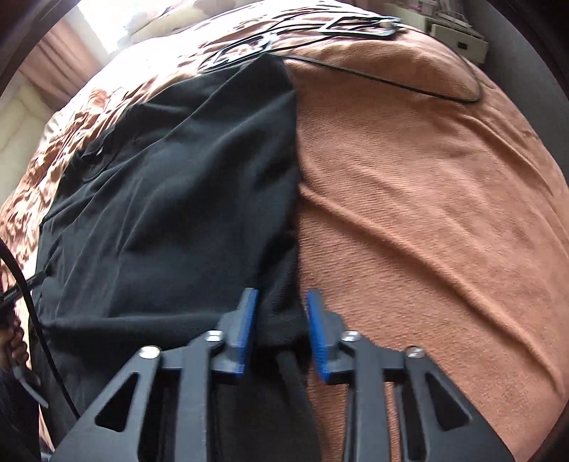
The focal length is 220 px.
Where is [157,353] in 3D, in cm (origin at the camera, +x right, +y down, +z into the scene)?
(-4.4, 4.1, 6.5)

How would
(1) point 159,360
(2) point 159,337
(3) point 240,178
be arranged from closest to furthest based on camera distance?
(1) point 159,360
(2) point 159,337
(3) point 240,178

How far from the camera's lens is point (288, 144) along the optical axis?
6.59 inches

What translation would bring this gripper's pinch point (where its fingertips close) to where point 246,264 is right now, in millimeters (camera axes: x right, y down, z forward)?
(-21, -20, 8)

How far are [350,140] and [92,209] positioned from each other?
0.30 meters

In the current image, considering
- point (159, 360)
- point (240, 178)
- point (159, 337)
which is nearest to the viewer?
point (159, 360)

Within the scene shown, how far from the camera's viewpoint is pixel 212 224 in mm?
156

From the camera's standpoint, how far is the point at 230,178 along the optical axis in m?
0.17

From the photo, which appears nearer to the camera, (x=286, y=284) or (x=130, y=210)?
(x=286, y=284)

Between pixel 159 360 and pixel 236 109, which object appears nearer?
pixel 159 360

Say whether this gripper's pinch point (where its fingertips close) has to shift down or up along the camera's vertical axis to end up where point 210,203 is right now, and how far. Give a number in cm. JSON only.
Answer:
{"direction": "up", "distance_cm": 6.2}

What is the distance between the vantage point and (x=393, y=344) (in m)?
0.11

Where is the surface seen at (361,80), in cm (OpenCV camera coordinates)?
(8.8, -17.0, 18.8)

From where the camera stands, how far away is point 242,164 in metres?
0.17

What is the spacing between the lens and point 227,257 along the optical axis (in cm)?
14.3

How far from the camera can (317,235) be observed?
0.15 metres

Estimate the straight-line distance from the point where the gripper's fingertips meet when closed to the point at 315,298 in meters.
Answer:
0.03

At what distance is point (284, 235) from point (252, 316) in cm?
5.9

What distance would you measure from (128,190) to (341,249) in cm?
21.3

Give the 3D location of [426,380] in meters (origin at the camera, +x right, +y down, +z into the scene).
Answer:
(0.050, 0.048, 0.053)

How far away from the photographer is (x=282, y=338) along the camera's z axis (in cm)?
11.2

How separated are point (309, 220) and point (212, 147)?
0.341 feet

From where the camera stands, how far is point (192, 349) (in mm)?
68

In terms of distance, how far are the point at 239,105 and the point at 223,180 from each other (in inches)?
3.65

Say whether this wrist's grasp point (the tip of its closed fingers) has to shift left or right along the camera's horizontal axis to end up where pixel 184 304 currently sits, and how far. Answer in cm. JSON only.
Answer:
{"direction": "left", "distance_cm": 6.3}

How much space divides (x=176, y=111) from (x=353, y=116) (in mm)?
208

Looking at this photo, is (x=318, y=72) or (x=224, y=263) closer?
(x=224, y=263)
